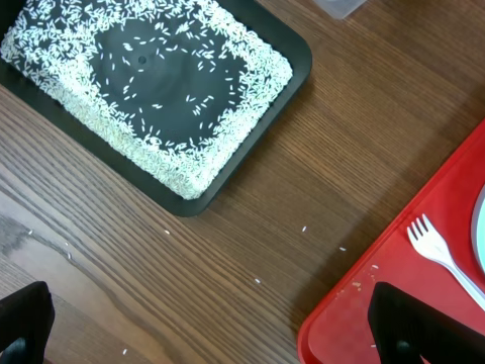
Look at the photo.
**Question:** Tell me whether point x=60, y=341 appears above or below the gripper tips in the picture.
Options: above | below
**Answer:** below

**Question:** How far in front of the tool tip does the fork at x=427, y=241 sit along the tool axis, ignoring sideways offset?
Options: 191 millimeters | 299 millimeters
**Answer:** 191 millimeters

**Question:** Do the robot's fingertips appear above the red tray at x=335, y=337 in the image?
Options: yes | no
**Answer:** yes

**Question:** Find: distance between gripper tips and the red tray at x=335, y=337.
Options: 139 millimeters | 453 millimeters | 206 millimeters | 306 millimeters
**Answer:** 306 millimeters

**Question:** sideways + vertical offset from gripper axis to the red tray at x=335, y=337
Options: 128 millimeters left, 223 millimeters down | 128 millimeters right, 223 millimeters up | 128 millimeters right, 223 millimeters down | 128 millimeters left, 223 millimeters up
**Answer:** 128 millimeters right, 223 millimeters down

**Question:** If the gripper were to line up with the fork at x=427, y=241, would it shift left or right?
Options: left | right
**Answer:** right

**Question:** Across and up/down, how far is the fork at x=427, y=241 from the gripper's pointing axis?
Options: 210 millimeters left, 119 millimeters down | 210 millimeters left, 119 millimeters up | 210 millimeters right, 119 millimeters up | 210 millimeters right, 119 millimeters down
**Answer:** 210 millimeters right, 119 millimeters down

